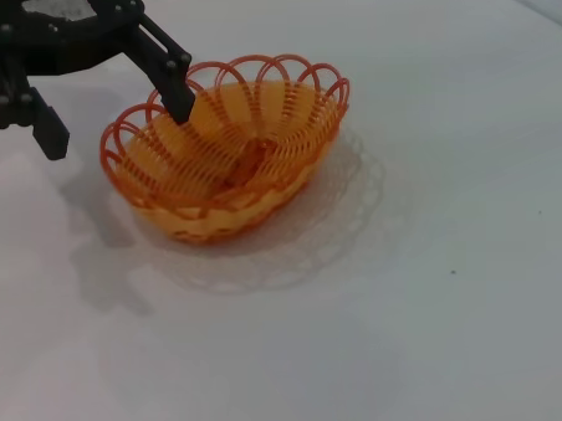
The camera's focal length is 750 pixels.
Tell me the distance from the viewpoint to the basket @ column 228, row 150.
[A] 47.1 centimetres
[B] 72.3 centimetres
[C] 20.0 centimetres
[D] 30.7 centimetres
[A]
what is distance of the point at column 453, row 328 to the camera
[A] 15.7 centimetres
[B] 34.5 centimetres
[B]
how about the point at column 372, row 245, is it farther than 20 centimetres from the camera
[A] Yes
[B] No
[A]
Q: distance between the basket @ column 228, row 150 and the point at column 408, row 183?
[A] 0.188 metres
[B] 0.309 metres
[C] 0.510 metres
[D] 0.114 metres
[D]
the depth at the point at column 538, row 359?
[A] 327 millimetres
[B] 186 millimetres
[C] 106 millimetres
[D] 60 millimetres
[A]
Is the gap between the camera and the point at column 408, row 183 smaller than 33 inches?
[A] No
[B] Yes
[B]
